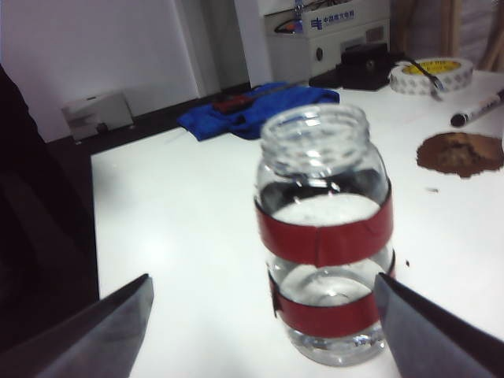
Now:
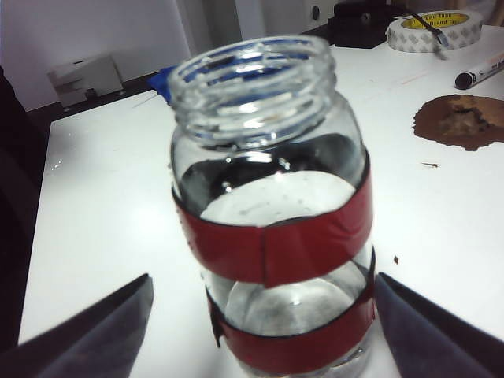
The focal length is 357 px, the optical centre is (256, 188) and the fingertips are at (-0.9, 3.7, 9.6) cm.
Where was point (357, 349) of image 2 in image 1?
[375, 325]
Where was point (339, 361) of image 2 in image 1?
[363, 332]
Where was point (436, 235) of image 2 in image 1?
[439, 243]
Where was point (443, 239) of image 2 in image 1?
[444, 246]
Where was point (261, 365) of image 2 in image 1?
[308, 329]
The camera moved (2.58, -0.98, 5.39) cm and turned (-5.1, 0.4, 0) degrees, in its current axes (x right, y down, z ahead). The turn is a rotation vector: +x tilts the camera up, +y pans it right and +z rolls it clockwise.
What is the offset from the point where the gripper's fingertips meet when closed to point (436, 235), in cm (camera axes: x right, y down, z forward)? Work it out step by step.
Match in image 1: (439, 243)
Lens distortion: small
Without the rotation = (439, 243) rotated by (5.1, -0.4, 0) degrees = (434, 211)
Disparity in y = 211 - 235 = -24 px
Pixels from centre = 211 - 188 = 23 px
Depth = (focal length * move down - pixels from centre * move ahead) / disparity = (357 * (-0.98) - 23 * 5.39) / (-24) = (-349.86 - 123.97) / (-24) = -473.83 / (-24) = 19.7 cm
Right of the camera = (x - centre x) * depth / focal length = (436 - 256) * 19.7 / 357 = 9.9 cm
Down from the camera = (y - centre y) * depth / focal length = (235 - 188) * 19.7 / 357 = 2.6 cm
Offset = (right, down, depth) - fingertips = (9.9, 2.6, 19.7) - (-0.9, 3.7, 9.6) = (10.8, -1.1, 10.1) cm
Between the fingers? no
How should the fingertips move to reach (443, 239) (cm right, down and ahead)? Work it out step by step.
Match in image 1: (444, 246)
Lens distortion: small
Without the rotation = (444, 246) rotated by (5.1, -0.4, 0) degrees = (439, 214)
Disparity in y = 214 - 239 = -25 px
Pixels from centre = 214 - 188 = 26 px
Depth = (focal length * move down - pixels from centre * move ahead) / disparity = (357 * (-0.98) - 26 * 5.39) / (-25) = (-349.86 - 140.14) / (-25) = -490 / (-25) = 19.6 cm
Right of the camera = (x - centre x) * depth / focal length = (443 - 256) * 19.6 / 357 = 10.3 cm
Down from the camera = (y - centre y) * depth / focal length = (239 - 188) * 19.6 / 357 = 2.8 cm
Offset = (right, down, depth) - fingertips = (10.3, 2.8, 19.6) - (-0.9, 3.7, 9.6) = (11.2, -0.9, 10.0) cm
Between the fingers? no
